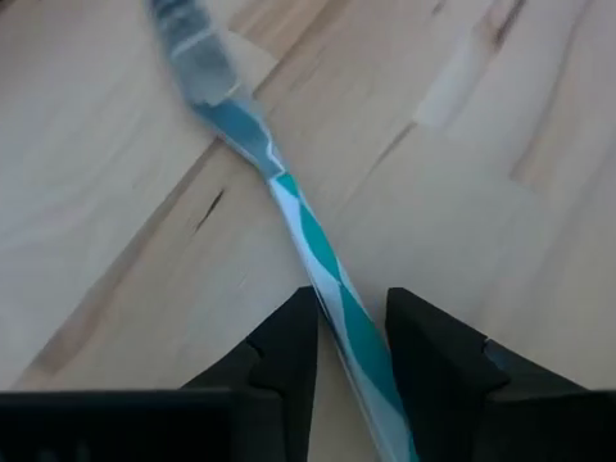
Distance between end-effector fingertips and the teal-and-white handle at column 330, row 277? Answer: 0.014 meters.
